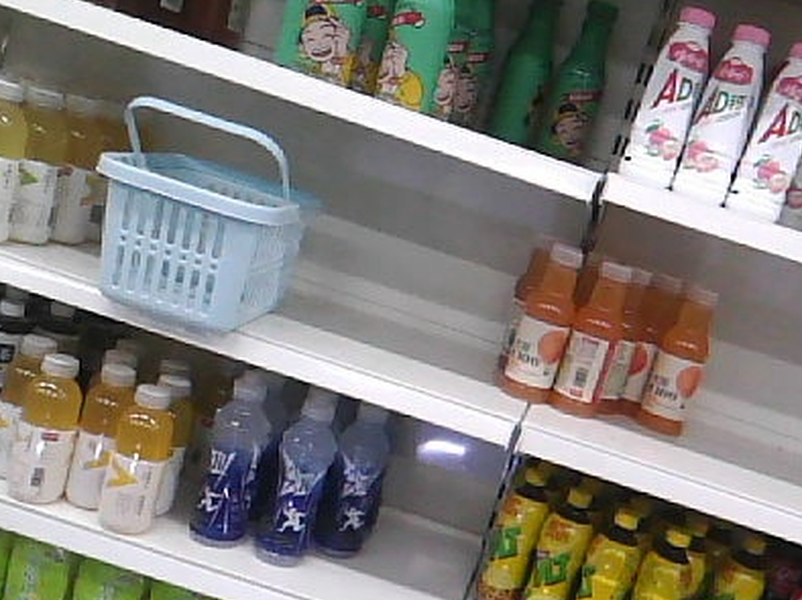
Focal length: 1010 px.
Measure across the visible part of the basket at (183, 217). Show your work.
Actual span ≈ 23.2 cm
Endpoints: (108, 192), (295, 254)
Span in the image = sqrt((295 - 108)^2 + (254 - 192)^2) = 197 px
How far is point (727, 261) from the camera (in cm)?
142.4
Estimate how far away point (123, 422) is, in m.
1.211
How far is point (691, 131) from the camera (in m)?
1.145
